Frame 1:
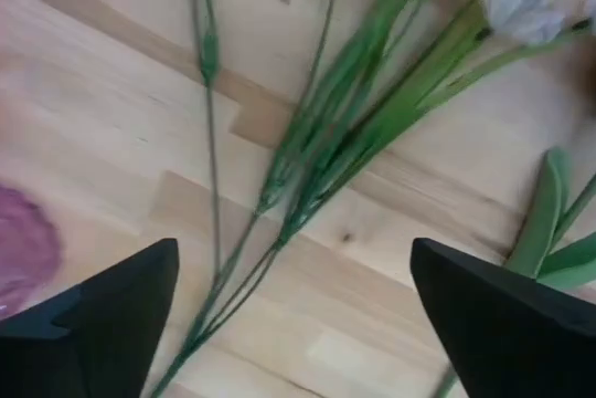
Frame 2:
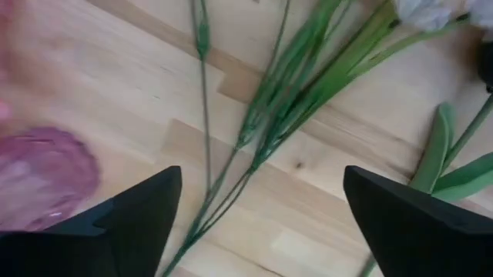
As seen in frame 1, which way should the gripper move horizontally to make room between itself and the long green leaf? Left.
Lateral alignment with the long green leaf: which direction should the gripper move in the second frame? Right.
